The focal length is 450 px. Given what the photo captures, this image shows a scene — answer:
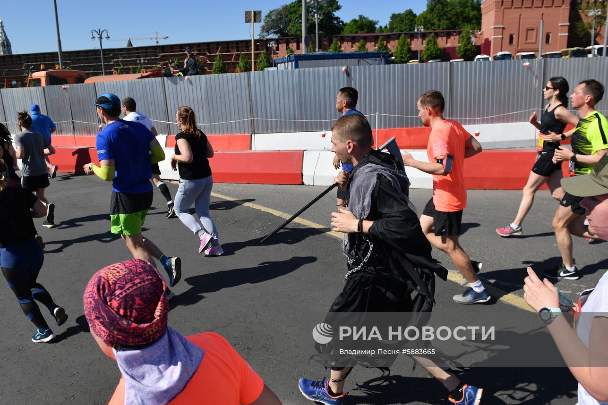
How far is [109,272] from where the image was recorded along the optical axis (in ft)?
4.25

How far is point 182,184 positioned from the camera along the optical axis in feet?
18.7

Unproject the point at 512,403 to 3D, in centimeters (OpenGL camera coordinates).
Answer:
(137, -133, -302)

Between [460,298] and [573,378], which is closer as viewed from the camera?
[573,378]

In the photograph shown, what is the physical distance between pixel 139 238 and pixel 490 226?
467 cm

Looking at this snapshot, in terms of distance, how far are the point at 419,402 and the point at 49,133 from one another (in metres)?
9.88

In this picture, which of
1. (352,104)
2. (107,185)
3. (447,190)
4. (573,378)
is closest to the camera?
(573,378)

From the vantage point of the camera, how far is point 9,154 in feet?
21.2

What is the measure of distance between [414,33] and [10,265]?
233 feet

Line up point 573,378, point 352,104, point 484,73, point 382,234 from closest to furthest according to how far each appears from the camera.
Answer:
point 382,234 → point 573,378 → point 352,104 → point 484,73

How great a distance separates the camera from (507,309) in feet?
13.6

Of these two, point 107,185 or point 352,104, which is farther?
point 107,185

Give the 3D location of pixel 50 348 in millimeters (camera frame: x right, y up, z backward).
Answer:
(-2174, -1252, -3912)

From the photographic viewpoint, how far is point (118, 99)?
4.38m

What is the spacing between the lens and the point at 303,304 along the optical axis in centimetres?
444

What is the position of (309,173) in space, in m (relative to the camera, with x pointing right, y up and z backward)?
(0.12, 0.59, -9.34)

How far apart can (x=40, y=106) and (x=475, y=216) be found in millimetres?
19067

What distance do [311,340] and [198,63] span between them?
17309mm

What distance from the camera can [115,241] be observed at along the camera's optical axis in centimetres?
647

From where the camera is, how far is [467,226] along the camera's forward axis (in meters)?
6.48

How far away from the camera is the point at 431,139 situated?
403cm

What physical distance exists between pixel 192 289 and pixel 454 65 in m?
13.9

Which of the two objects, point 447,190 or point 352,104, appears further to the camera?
point 352,104
